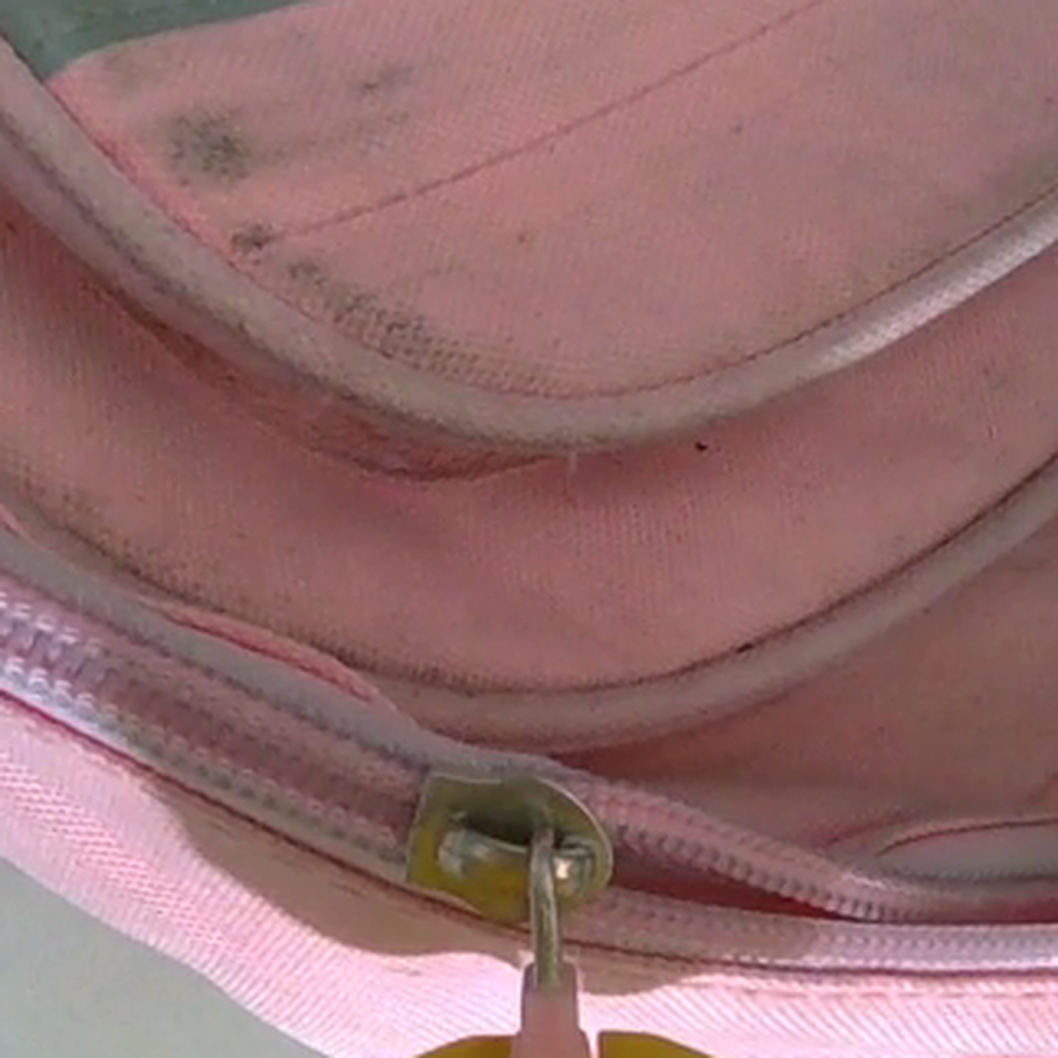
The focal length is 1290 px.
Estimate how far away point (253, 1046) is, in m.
0.16
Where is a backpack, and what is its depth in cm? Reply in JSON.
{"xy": [774, 397], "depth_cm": 13.3}
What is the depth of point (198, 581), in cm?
11.2
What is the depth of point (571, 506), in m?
0.13
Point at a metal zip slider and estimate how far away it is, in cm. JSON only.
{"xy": [476, 840], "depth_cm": 8.7}
